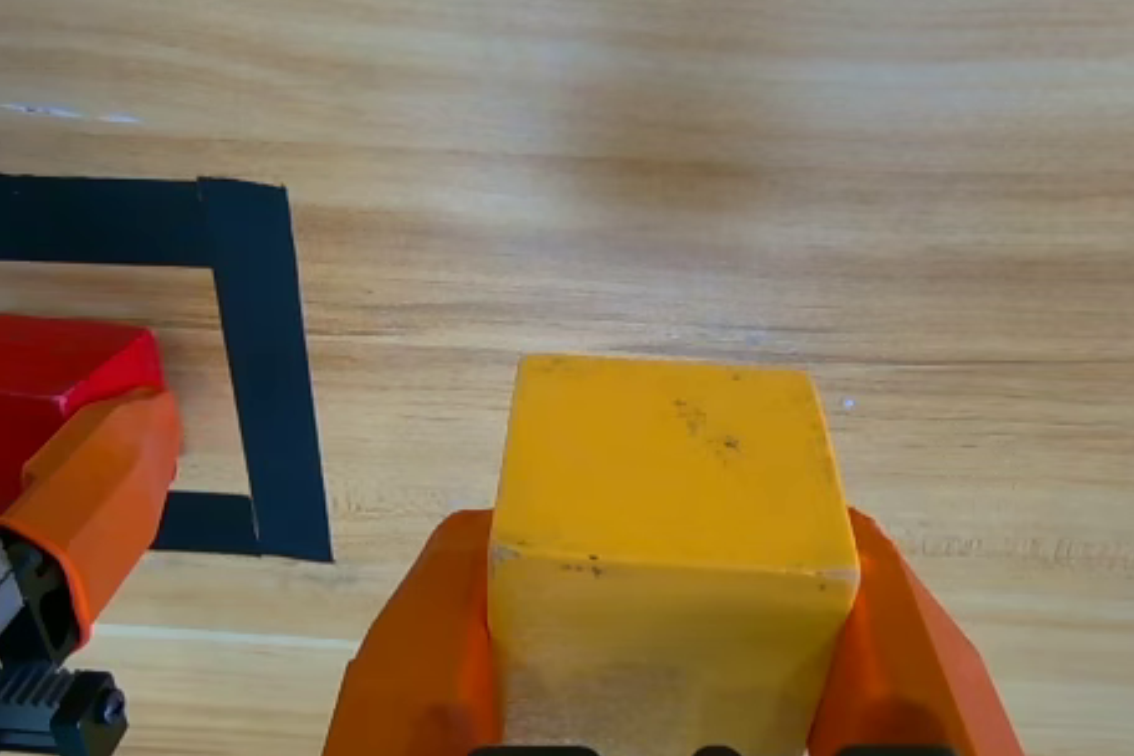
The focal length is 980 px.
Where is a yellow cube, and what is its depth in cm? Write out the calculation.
Location: (675, 573)
Edge pixels: (490, 557), (855, 574)
Apparent size = sqrt((855 - 490)^2 + (574 - 557)^2) = 365 px
True size: about 4.2 cm
Distance = focal length * true size / apparent size = 980 * 4.2 / 365 = 11.3 cm
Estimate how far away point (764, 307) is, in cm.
22.1
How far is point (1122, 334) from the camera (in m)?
0.220
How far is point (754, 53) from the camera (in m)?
0.194
